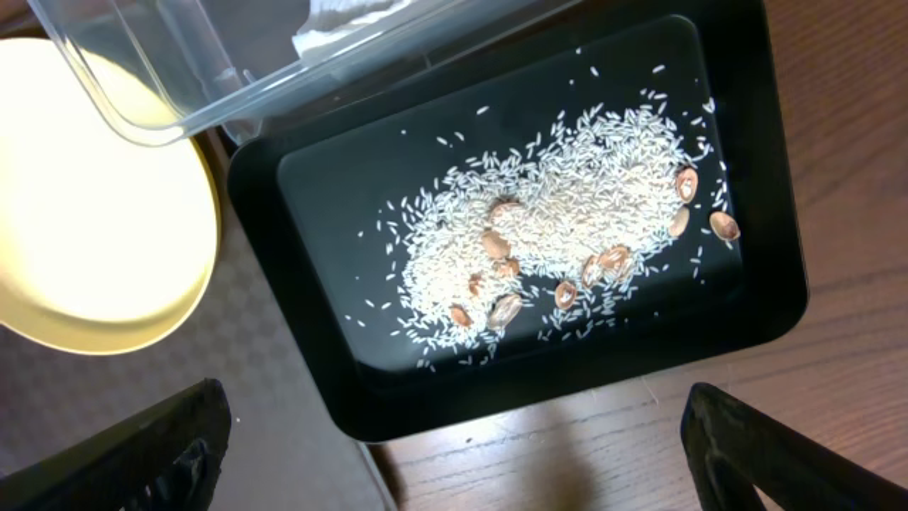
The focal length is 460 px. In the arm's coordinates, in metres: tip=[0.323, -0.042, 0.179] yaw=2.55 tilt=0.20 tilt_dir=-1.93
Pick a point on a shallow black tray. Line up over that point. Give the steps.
Shallow black tray: at (317, 176)
Where the gripper would land: (465, 238)
Gap right in the picture ≈ -0.089 m
Gap up in the picture ≈ 0.035 m
Picture right, in the arm's axes = (cos(yaw), sin(yaw)) = (cos(2.55), sin(2.55)) = (-0.830, 0.558)
Picture up, in the arm's axes = (-sin(yaw), cos(yaw)) = (-0.558, -0.830)
Move = gap right · picture right + gap up · picture up = -0.089 · (-0.830, 0.558) + 0.035 · (-0.558, -0.830) = (0.054, -0.079) m
Goal = tip + move = (0.323, -0.042) + (0.054, -0.079) = (0.377, -0.121) m
Distance to move = √(0.054² + (-0.079)²) = 0.096 m
Already lined up (within 0.02 m)? 0.096 ≥ 0.02, so no
